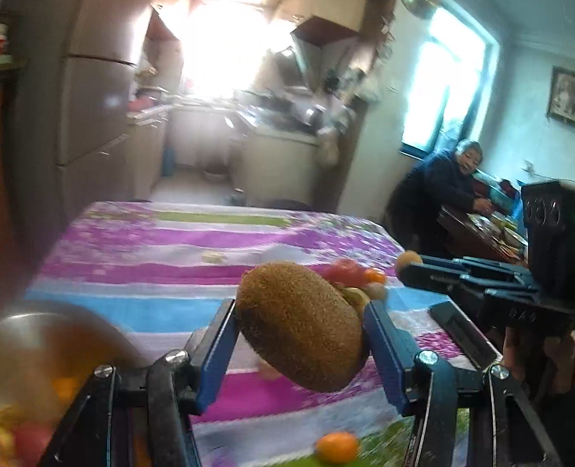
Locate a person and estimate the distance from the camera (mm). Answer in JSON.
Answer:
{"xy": [441, 195], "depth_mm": 1430}

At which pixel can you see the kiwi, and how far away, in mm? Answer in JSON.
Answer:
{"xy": [302, 325], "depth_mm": 102}

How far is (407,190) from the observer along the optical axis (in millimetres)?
1802

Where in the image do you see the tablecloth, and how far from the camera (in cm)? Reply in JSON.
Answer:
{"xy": [167, 245], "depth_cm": 45.5}

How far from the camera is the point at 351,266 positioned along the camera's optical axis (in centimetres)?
41.5

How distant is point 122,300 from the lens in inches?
12.32

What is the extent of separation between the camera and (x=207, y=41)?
2831mm

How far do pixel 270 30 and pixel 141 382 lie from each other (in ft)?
13.520

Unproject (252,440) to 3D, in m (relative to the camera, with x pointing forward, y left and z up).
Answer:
(0.197, 0.037, -0.205)

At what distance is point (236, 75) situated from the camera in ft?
10.607

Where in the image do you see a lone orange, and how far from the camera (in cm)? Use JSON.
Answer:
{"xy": [337, 447], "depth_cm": 18.2}

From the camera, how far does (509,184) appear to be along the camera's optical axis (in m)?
1.498

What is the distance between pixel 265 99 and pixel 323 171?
1.274 metres

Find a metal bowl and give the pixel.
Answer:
(10,325)

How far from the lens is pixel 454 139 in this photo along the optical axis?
6.989 ft

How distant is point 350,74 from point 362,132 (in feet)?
1.398

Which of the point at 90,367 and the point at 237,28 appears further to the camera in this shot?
the point at 237,28

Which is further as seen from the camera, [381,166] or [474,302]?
[381,166]

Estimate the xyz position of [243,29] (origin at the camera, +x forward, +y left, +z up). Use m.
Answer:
(2.846, 0.664, 2.939)

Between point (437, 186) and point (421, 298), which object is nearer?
point (421, 298)

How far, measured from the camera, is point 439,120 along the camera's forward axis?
1.982 metres

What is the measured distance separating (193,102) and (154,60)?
0.997 meters
